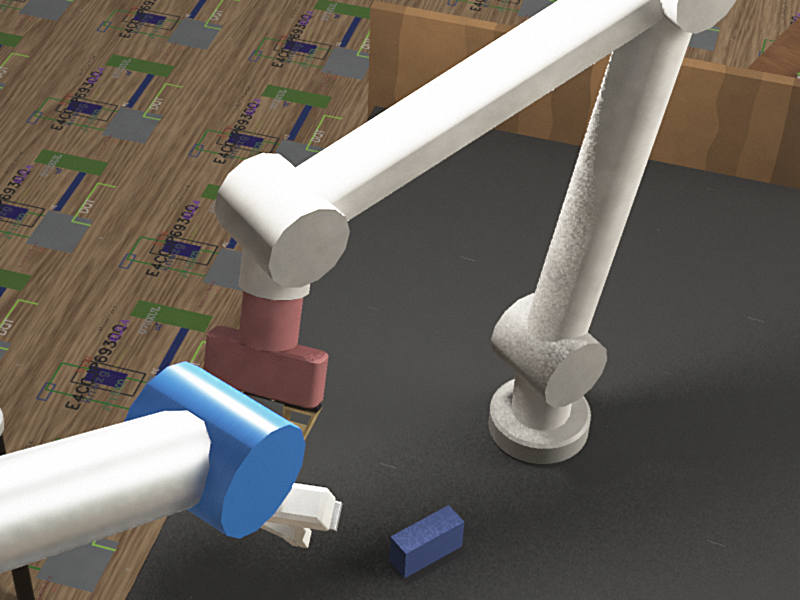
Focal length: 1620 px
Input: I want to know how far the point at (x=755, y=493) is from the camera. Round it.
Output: about 1.9 meters
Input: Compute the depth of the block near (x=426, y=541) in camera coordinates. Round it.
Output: about 1.8 meters
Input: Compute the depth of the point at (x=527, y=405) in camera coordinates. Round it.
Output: about 1.9 meters
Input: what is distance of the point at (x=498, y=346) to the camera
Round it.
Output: about 1.9 meters
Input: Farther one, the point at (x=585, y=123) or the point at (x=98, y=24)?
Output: the point at (x=98, y=24)
